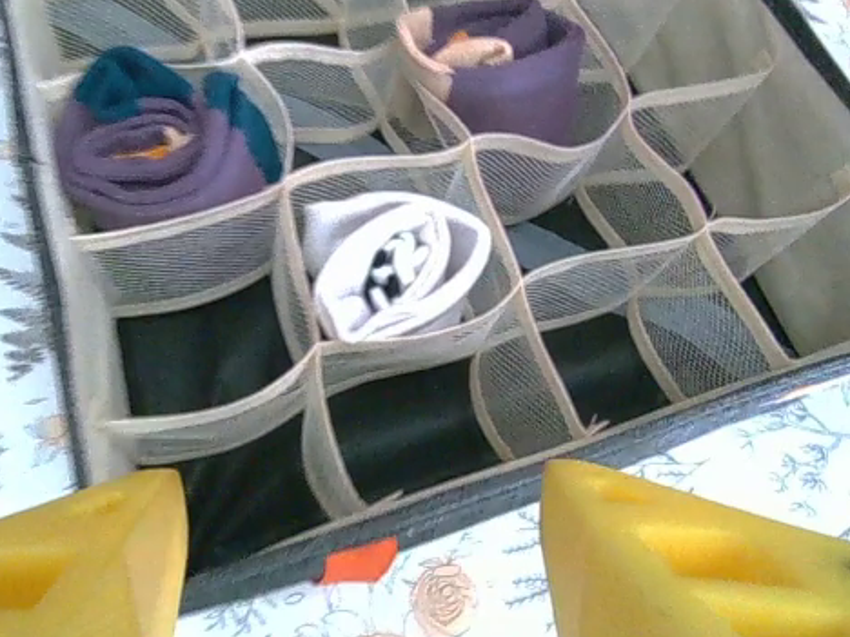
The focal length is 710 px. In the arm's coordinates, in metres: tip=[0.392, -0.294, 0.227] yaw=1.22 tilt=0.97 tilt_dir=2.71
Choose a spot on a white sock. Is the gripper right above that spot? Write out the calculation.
White sock: pixel (393, 267)
Where the gripper would land: (309, 569)
Error right in the image ~ 0.029 m
Error up in the image ~ 0.098 m
Image right, in the arm's axes = (cos(yaw), sin(yaw)) = (cos(1.22), sin(1.22)) = (0.344, 0.939)
Image up, in the arm's axes = (-sin(yaw), cos(yaw)) = (-0.939, 0.344)
Move = error right * image right + error up * image up = 0.029 * (0.344, 0.939) + 0.098 * (-0.939, 0.344) = (-0.082, 0.061) m
Target = tip + move = (0.392, -0.294) + (-0.082, 0.061) = (0.310, -0.233) m
Distance to move = sqrt((-0.082)**2 + 0.061**2) = 0.102 m
Lined up (within 0.02 m)? 0.102 >= 0.02, so no
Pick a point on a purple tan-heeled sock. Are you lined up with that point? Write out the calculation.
Purple tan-heeled sock: pixel (502, 68)
Where the gripper would land: (309, 569)
Error right in the image ~ 0.074 m
Error up in the image ~ 0.180 m
Image right, in the arm's axes = (cos(yaw), sin(yaw)) = (cos(1.22), sin(1.22)) = (0.344, 0.939)
Image up, in the arm's axes = (-sin(yaw), cos(yaw)) = (-0.939, 0.344)
Move = error right * image right + error up * image up = 0.074 * (0.344, 0.939) + 0.180 * (-0.939, 0.344) = (-0.144, 0.131) m
Target = tip + move = (0.392, -0.294) + (-0.144, 0.131) = (0.248, -0.163) m
Distance to move = sqrt((-0.144)**2 + 0.131**2) = 0.195 m
Lined up (within 0.02 m)? 0.195 >= 0.02, so no
